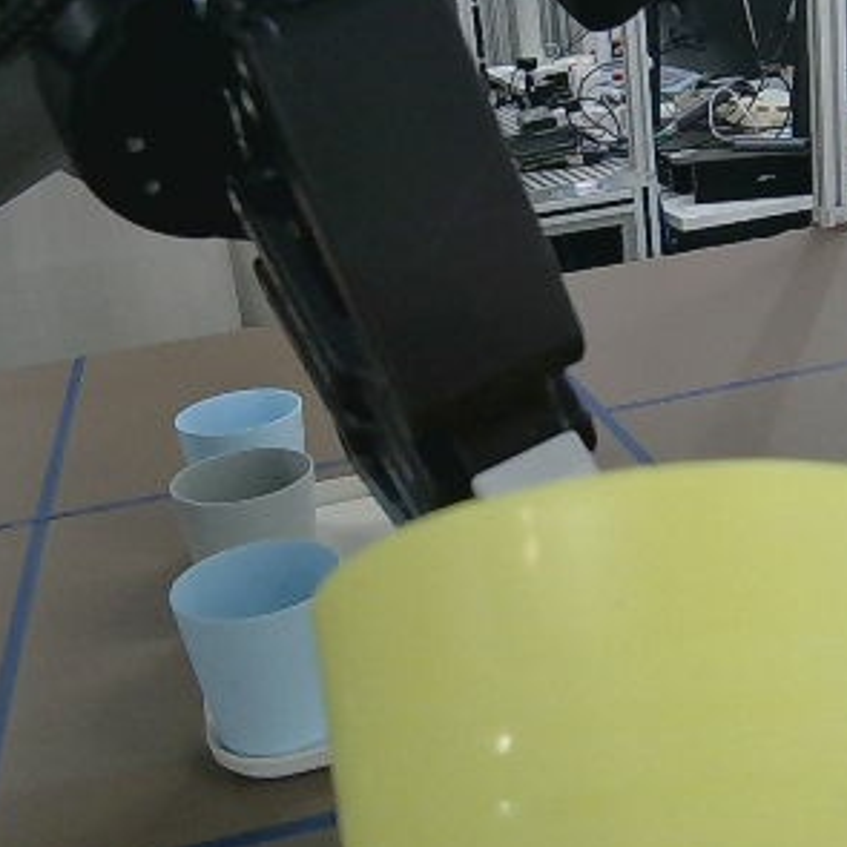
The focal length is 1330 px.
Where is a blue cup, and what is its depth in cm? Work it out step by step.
Pixel: (239, 598)
Edges: (254, 544), (254, 756)
Size in the image = 756 − 544 = 212 px
Actual size ≈ 9.5 cm
Distance from the camera = focal length × actual size ÷ size in the image = 1330 × 9.5 ÷ 212 = 59.6 cm
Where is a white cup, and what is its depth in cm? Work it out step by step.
Pixel: (231, 498)
Edges: (176, 513), (314, 487)
Size in the image = √((314 − 176)² + (513 − 487)²) = 140 px
Actual size ≈ 7.2 cm
Distance from the camera = focal length × actual size ÷ size in the image = 1330 × 7.2 ÷ 140 = 68.4 cm
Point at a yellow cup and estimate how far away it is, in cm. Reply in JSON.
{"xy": [673, 747], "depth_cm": 15.1}
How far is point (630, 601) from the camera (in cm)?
15.4
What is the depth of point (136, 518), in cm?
89.2
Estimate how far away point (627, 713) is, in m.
0.152
